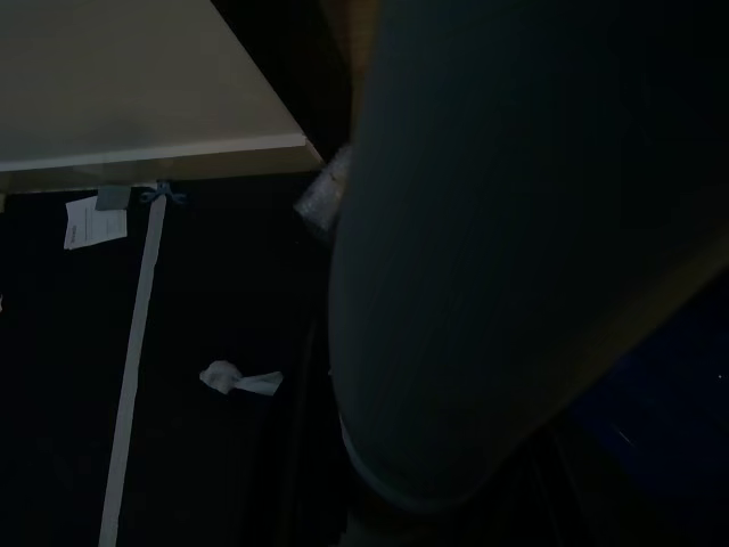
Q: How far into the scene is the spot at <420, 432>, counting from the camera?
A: about 6.7 cm
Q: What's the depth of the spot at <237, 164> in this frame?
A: about 74.5 cm
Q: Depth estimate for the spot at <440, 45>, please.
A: about 4.8 cm
